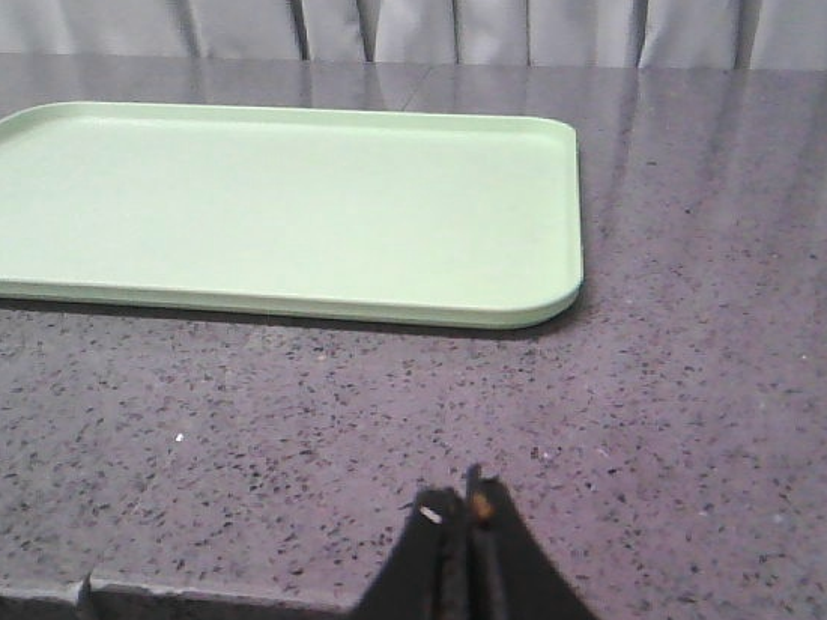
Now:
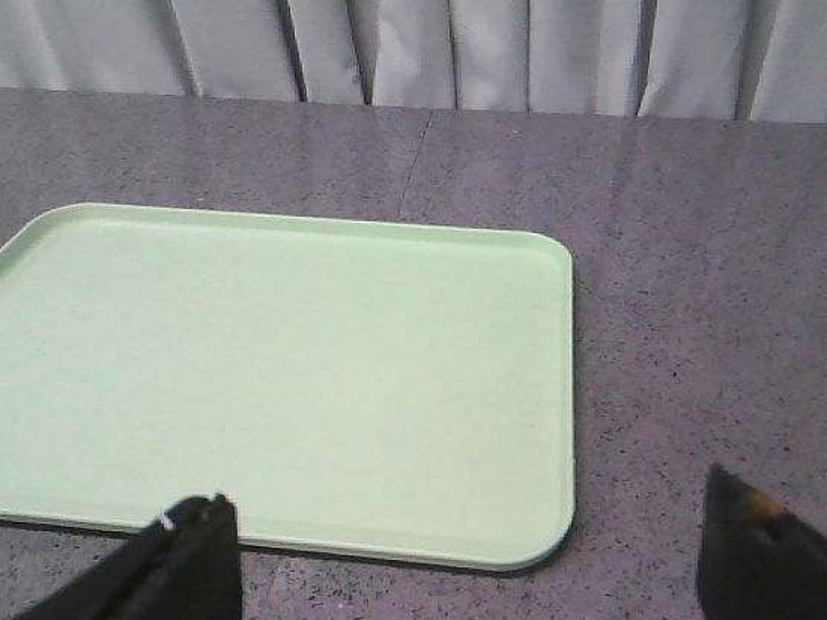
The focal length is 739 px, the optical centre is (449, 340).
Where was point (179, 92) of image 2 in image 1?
[185, 54]
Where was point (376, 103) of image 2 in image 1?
[378, 59]
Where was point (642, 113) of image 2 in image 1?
[643, 64]
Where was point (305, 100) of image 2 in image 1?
[308, 58]
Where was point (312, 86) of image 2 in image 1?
[315, 45]
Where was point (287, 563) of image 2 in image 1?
[265, 329]
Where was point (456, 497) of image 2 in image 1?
[453, 285]
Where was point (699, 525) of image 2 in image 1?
[722, 305]
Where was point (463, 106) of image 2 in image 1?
[464, 61]
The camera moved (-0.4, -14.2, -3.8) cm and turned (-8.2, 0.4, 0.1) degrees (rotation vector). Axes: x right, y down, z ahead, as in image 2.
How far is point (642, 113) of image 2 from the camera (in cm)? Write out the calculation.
Match in image 1: (643, 64)
Lens distortion: small
Without the rotation = (643, 64) rotated by (8.2, -0.4, -0.1) degrees = (650, -64)
Shift in y = -64 − 113 = -177 px
Pixels from centre = -64 − 340 = -404 px
Depth = (focal length × move down − pixels from centre × move ahead) ÷ shift = (739 × (-14.2) − (-404) × (-3.8)) ÷ (-177) = (-10493.8 − 1535.2) ÷ (-177) = -12029 ÷ (-177) = 68.0 cm
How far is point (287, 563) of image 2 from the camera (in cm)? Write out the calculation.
Match in image 1: (265, 329)
Lens distortion: small
Without the rotation = (265, 329) rotated by (8.2, -0.4, -0.1) degrees = (257, 222)
Shift in y = 222 − 563 = -341 px
Pixels from centre = 222 − 340 = -118 px
Depth = (focal length × move down − pixels from centre × move ahead) ÷ shift = (739 × (-14.2) − (-118) × (-3.8)) ÷ (-341) = (-10493.8 − 448.4) ÷ (-341) = -10942.2 ÷ (-341) = 32.1 cm
